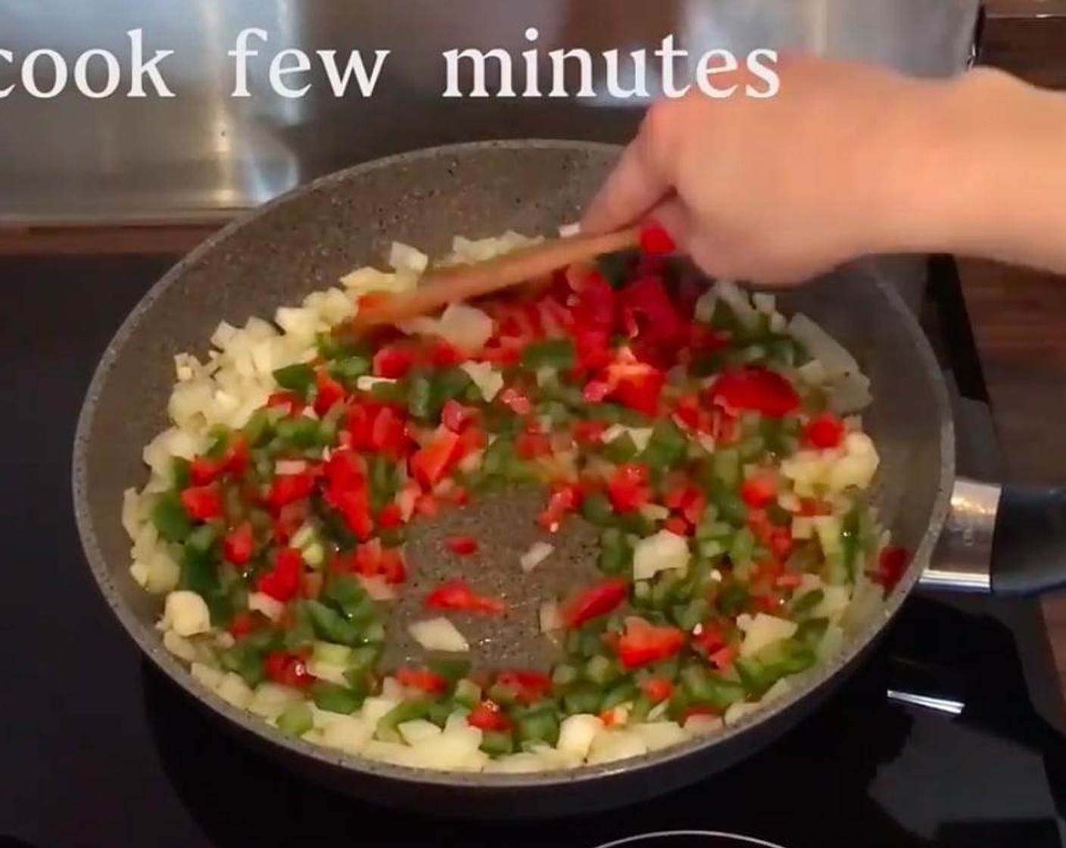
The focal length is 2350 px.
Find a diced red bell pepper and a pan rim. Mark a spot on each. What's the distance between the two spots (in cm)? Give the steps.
Diced red bell pepper: at (755, 391), depth ~ 81.3 cm
Pan rim: at (481, 779), depth ~ 65.6 cm
Difference across the image ~ 14.3 cm
Depth difference = 81.3 - 65.6 = 15.7 cm
Distance = sqrt(difference across the image**2 + depth difference**2) = sqrt(14.3**2 + 15.7**2) = 21.2 cm
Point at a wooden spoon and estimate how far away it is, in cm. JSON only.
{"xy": [489, 275], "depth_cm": 79.7}
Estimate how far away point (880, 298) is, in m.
0.785
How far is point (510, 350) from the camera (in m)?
0.835
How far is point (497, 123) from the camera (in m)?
0.877
